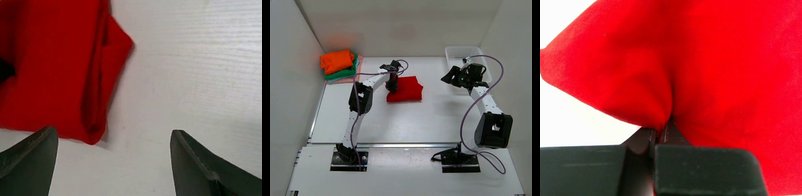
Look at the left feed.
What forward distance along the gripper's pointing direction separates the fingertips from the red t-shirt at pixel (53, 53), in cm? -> Roughly 21.2 centimetres
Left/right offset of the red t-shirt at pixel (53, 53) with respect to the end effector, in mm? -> Left 88 millimetres
